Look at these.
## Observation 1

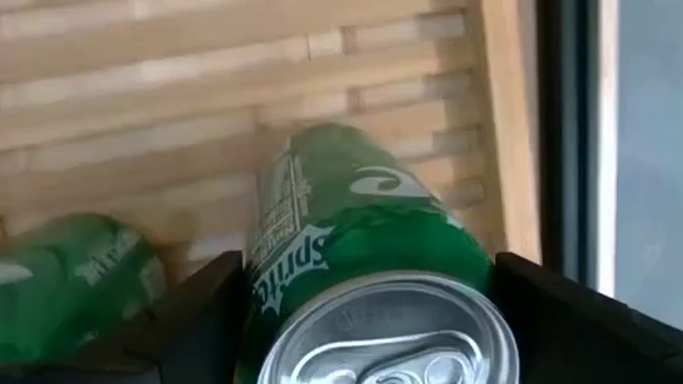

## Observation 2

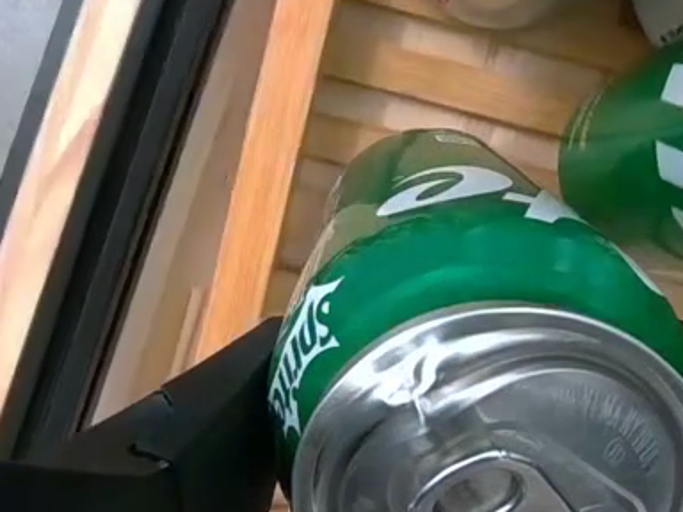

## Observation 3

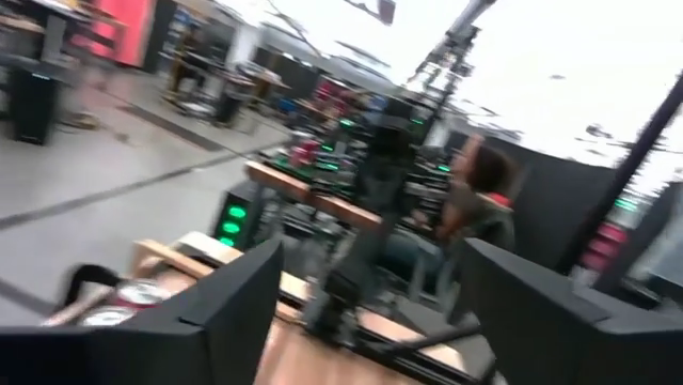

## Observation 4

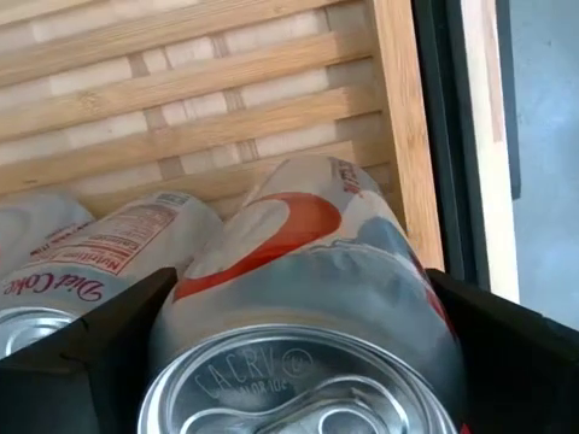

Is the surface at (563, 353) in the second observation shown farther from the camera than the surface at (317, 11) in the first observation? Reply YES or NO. NO
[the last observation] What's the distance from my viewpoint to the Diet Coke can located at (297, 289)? around 0.071 m
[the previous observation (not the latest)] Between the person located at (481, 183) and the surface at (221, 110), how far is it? around 4.622 m
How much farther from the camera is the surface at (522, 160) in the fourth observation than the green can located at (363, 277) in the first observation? 0.986 m
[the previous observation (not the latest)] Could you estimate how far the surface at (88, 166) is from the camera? around 2.835 m
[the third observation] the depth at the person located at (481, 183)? around 1.959 m
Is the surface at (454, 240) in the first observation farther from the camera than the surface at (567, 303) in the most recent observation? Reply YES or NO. NO
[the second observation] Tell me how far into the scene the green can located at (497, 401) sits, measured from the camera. around 0.064 m
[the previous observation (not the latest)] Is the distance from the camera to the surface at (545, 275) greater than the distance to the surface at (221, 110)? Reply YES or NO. NO
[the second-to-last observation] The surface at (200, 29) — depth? around 5.179 m
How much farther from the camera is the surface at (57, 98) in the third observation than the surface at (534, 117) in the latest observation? 1.751 m
